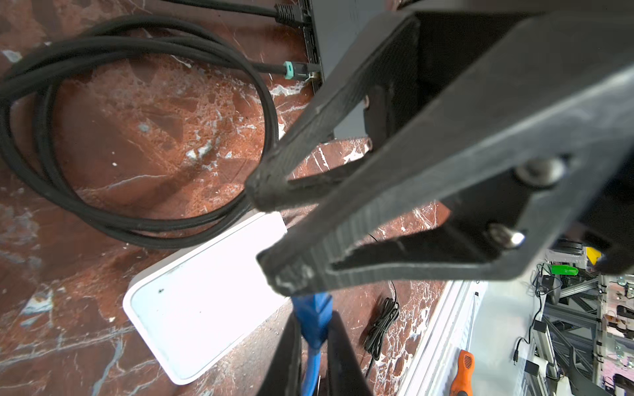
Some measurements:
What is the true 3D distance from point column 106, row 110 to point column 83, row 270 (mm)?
88 mm
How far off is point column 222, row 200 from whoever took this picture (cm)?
17.1 cm
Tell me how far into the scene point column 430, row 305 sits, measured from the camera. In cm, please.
33.9 cm
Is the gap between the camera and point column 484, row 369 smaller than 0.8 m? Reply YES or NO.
YES
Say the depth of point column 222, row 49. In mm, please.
151 mm
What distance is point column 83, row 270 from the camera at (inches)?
5.0 in
